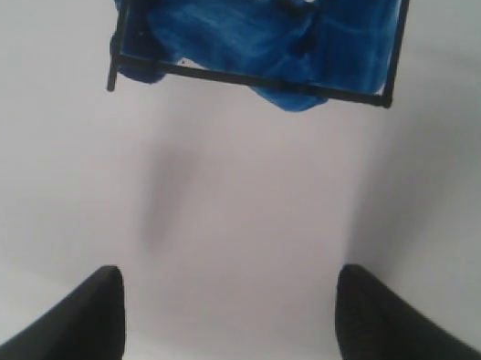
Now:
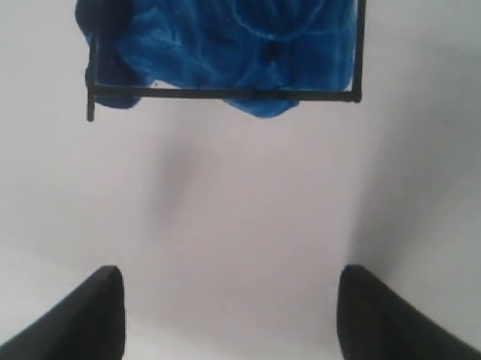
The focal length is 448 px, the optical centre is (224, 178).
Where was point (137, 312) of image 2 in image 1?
hidden
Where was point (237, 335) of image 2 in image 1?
[206, 337]
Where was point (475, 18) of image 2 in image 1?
[444, 10]
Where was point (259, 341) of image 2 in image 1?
[228, 342]
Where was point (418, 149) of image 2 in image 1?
[387, 144]
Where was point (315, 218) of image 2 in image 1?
[284, 215]
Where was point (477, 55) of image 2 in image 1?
[446, 47]
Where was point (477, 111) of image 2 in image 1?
[446, 105]
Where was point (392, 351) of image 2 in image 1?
on the gripper
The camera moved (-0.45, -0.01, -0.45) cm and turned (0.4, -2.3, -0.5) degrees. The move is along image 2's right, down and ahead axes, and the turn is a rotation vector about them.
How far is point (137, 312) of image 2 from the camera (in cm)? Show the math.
Same point in image 1: hidden, so can't triangulate
Estimated depth ≈ 14.4 cm
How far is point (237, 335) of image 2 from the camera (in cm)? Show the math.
Same point in image 1: (206, 337)
Lens distortion: small
With the camera's turn undone = (206, 337) rotated by (-0.4, 2.3, 0.5) degrees = (223, 340)
Disparity in x = 223 - 237 = -14 px
Pixels from centre = 223 - 224 = -1 px
Depth = (focal length · move right - pixels from centre · move ahead) / disparity = (448 · (-0.45) - (-1) · (-0.45)) / (-14) = (-201.6 - 0.45) / (-14) = -202.05 / (-14) = 14.4 cm
